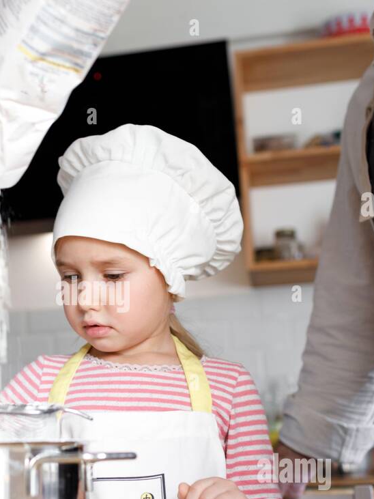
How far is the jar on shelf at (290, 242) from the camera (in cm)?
274.4
